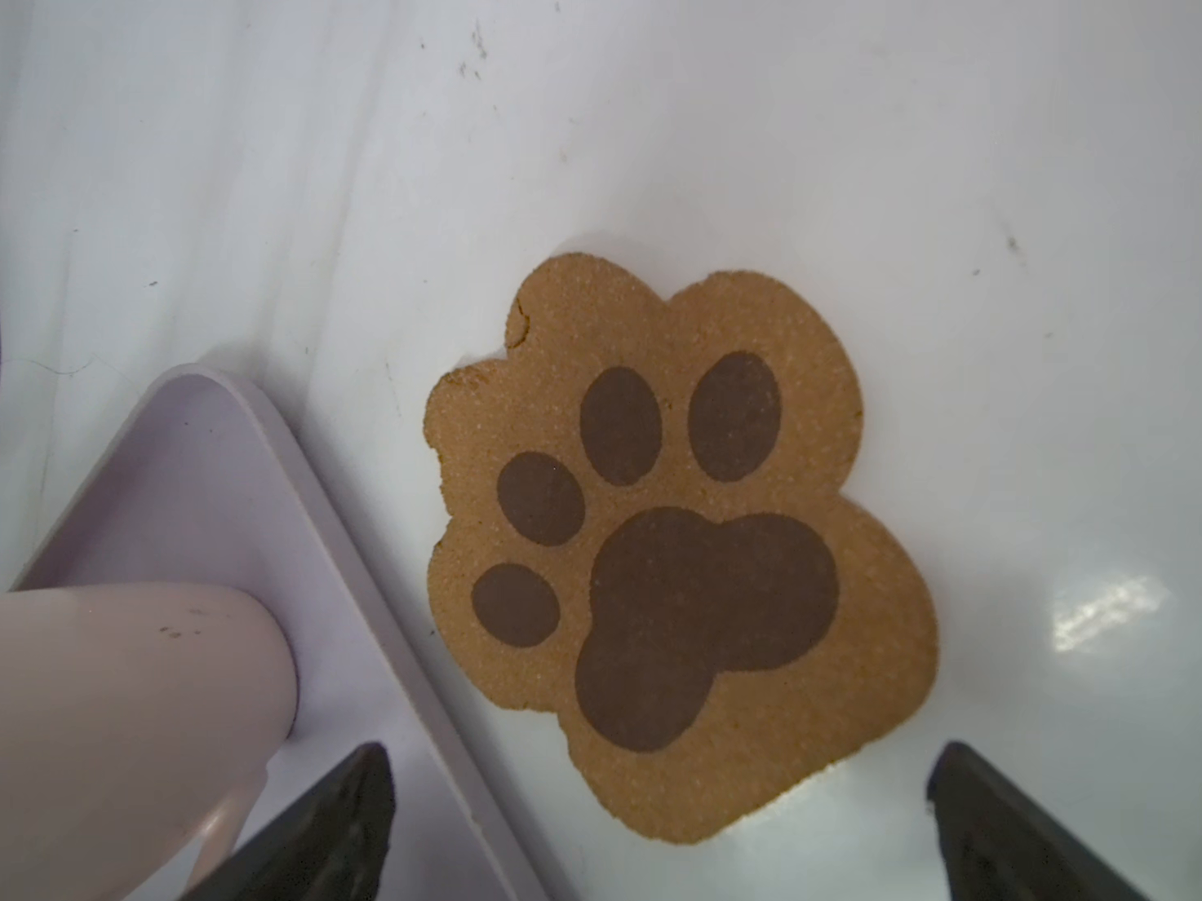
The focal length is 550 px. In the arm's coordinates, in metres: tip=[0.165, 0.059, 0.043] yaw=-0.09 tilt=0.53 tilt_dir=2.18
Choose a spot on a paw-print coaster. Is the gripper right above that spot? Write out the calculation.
Paw-print coaster: pixel (681, 551)
Going straight down, the gripper lands at: (700, 687)
Error right in the image ~ -0.005 m
Error up in the image ~ 0.030 m
Image right, in the arm's axes = (cos(yaw), sin(yaw)) = (cos(-0.09), sin(-0.09)) = (0.996, -0.090)
Image up, in the arm's axes = (-sin(yaw), cos(yaw)) = (0.090, 0.996)
Move = error right * image right + error up * image up = -0.005 * (0.996, -0.090) + 0.030 * (0.090, 0.996) = (-0.002, 0.030) m
Target = tip + move = (0.165, 0.059) + (-0.002, 0.030) = (0.163, 0.089) m
Distance to move = sqrt((-0.002)**2 + 0.030**2) = 0.030 m
Lined up (within 0.02 m)? 0.030 >= 0.02, so no
